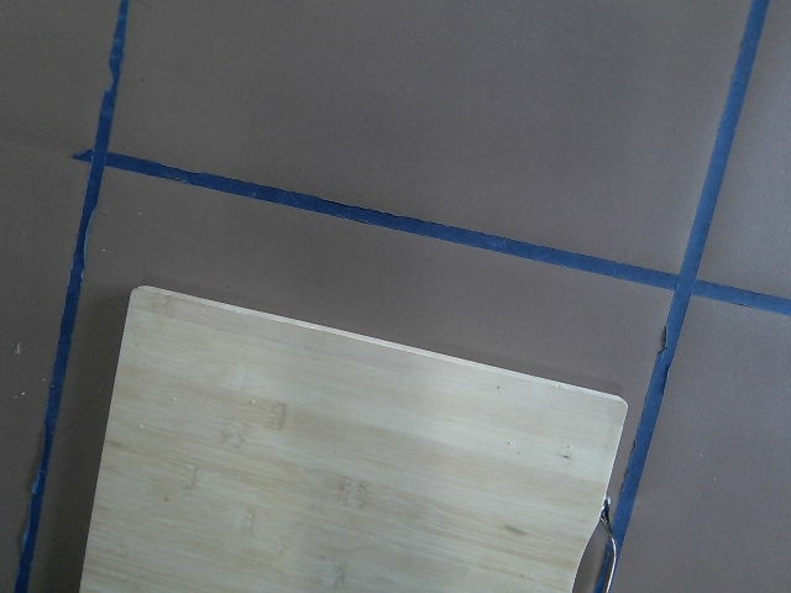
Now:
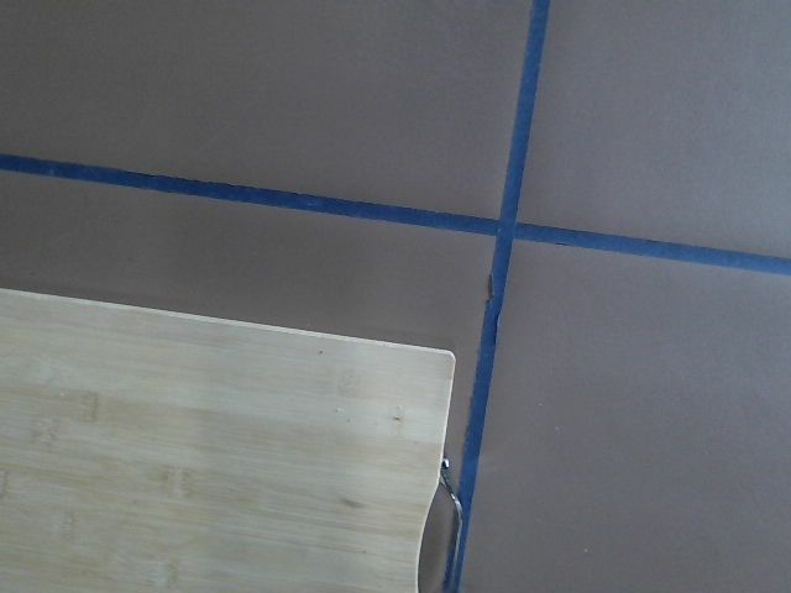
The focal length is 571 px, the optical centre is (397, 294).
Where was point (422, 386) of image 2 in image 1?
[592, 428]
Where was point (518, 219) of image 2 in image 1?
[698, 276]
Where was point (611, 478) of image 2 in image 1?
[762, 531]
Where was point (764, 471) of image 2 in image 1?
out of view
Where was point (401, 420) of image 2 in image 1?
[569, 458]
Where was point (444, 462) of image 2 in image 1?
[606, 502]
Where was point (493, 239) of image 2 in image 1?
[671, 293]
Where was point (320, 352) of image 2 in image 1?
[498, 387]
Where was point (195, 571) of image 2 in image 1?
[362, 575]
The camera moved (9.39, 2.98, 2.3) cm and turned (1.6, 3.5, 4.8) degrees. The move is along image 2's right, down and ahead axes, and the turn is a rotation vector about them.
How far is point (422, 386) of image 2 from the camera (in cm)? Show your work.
Match in image 1: (592, 428)
Lens distortion: small
Corrected for the turn = (592, 428) rotated by (-1.6, -3.5, -4.8) degrees = (566, 427)
Disparity in x = 566 − 422 = 144 px
Pixels from centre = 566 − 397 = 169 px
Depth = (focal length × move right − pixels from centre × move ahead) / disparity = (571 × 9.39 − 169 × 2.3) / 144 = (5361.69 − 388.7) / 144 = 4972.99 / 144 = 34.5 cm
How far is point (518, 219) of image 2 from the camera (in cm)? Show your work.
Match in image 1: (698, 276)
Lens distortion: small
Corrected for the turn = (698, 276) rotated by (-1.6, -3.5, -4.8) degrees = (653, 269)
Disparity in x = 653 − 518 = 135 px
Pixels from centre = 653 − 397 = 256 px
Depth = (focal length × move right − pixels from centre × move ahead) / disparity = (571 × 9.39 − 256 × 2.3) / 135 = (5361.69 − 588.8) / 135 = 4772.89 / 135 = 35.4 cm
